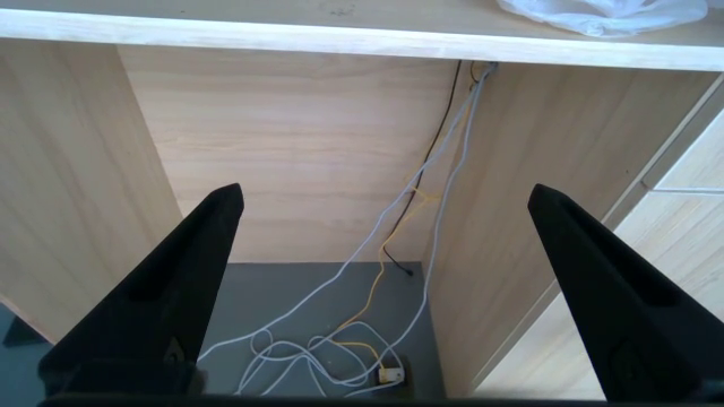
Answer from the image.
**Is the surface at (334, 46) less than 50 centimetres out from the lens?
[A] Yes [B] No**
A

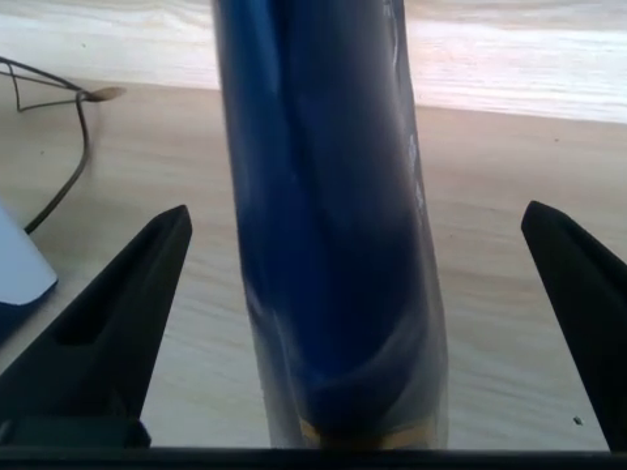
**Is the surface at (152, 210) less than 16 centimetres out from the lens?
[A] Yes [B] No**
B

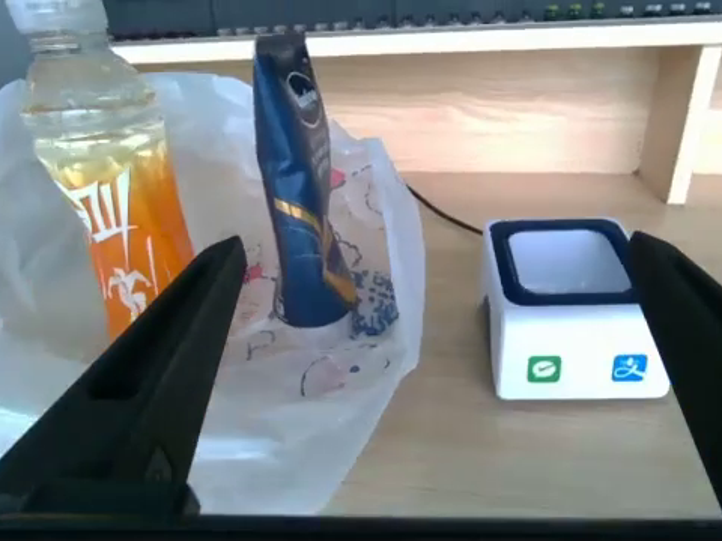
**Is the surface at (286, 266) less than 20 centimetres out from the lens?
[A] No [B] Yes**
A

